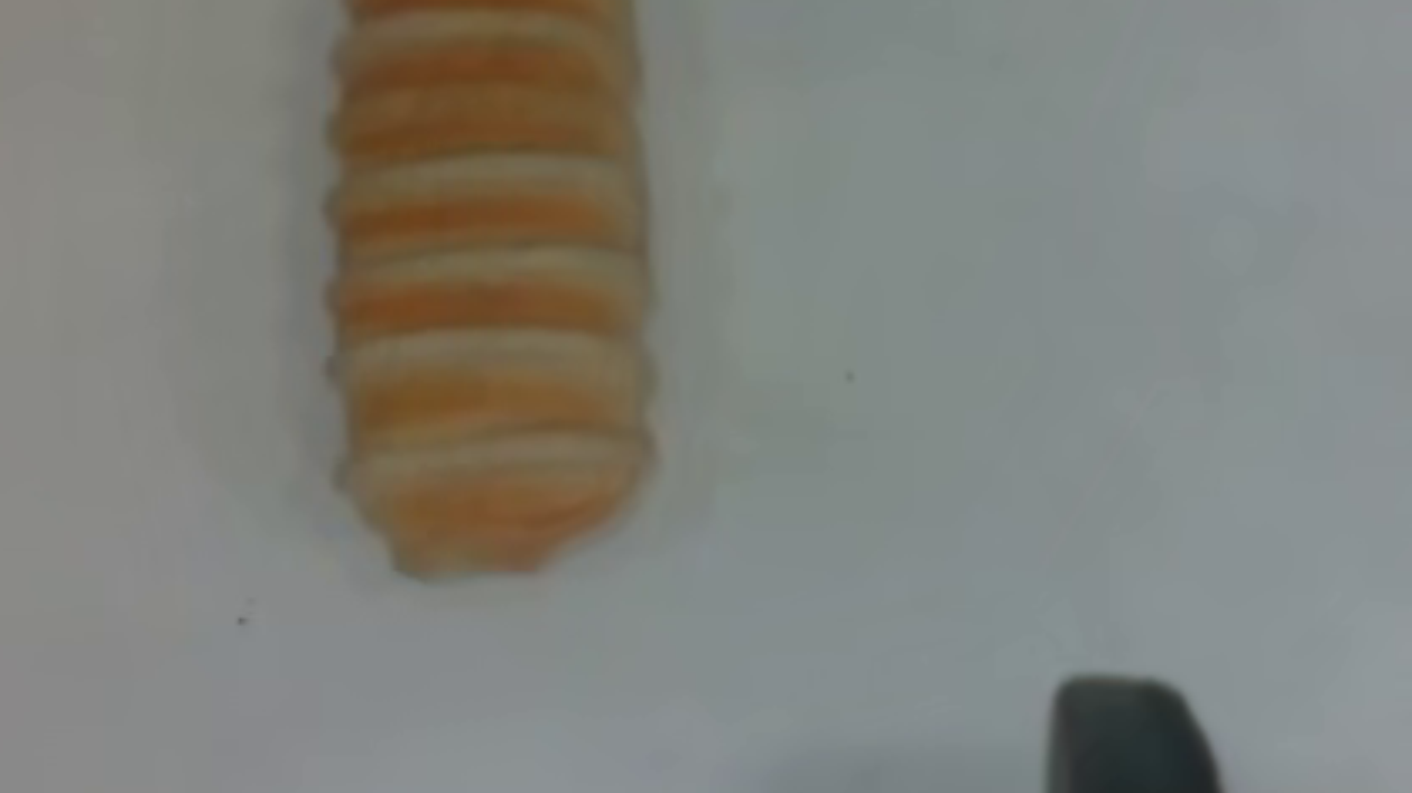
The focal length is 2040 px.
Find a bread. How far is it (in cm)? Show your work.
Position in the image: (492, 371)
Edge pixels: (334, 223), (644, 213)
Size in pixels = sqrt((644 - 334)^2 + (223 - 213)^2) = 310 px
True size ≈ 6.1 cm
Depth = focal length * true size / size in pixels = 2040 * 6.1 / 310 = 40.1 cm
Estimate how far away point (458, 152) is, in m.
0.40
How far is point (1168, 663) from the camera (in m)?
0.42
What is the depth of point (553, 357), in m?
0.39
